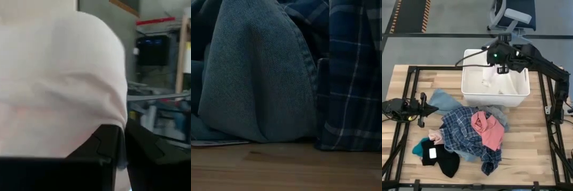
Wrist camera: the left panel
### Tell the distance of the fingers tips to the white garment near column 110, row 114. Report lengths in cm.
1.2 cm

